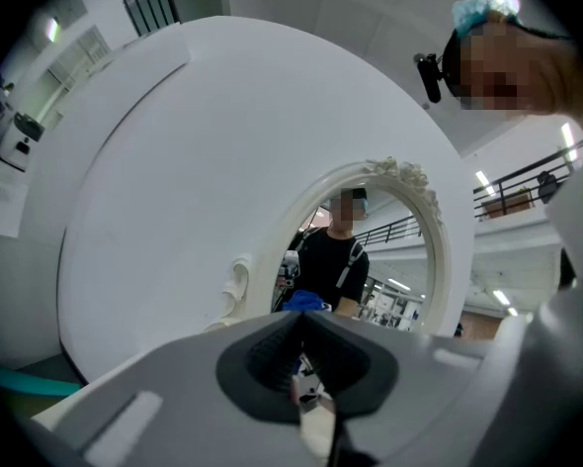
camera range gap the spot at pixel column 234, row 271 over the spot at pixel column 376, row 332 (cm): 21
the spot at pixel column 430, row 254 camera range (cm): 35
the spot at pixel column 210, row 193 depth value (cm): 33
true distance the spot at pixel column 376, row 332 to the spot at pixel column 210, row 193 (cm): 39
